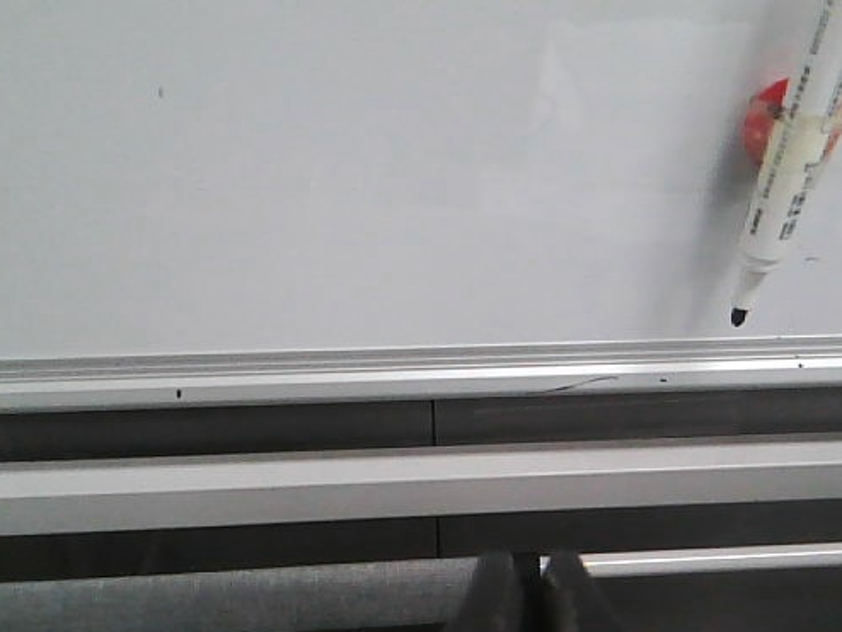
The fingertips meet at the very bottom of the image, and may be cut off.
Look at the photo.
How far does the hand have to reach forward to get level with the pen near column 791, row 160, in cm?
14.2
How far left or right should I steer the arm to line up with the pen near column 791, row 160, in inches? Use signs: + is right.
3.0
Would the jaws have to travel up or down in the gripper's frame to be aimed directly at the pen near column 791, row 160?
up
